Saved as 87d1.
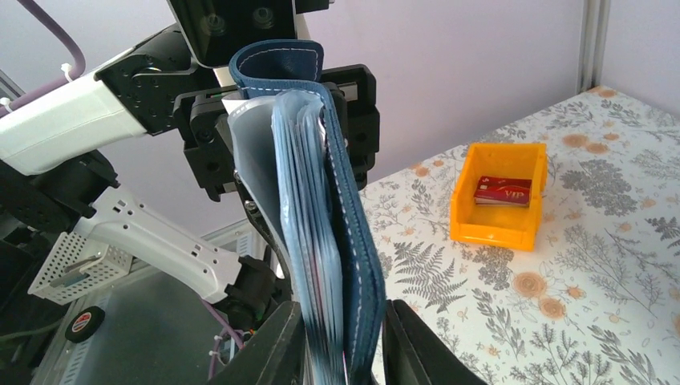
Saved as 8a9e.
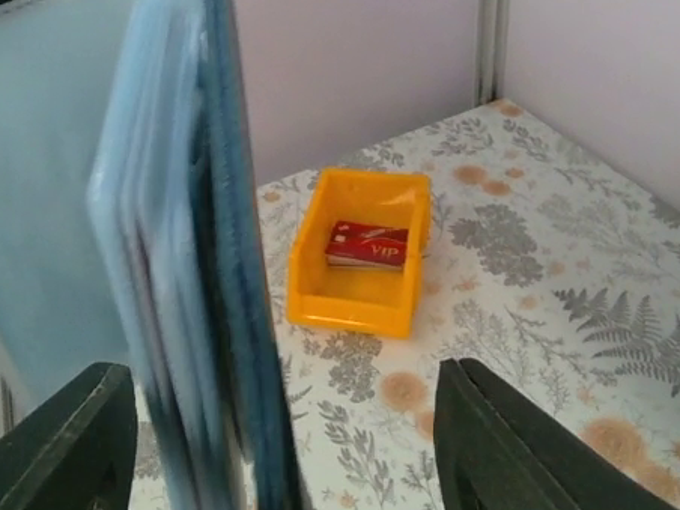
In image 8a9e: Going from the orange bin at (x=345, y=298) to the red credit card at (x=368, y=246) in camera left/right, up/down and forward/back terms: 2.8 centimetres right, 5.1 centimetres up and 3.4 centimetres forward.
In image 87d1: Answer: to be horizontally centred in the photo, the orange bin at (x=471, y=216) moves left.
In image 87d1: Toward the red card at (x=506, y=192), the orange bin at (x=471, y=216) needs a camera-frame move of 5.6 centimetres right, 4.2 centimetres up and 1.2 centimetres back.
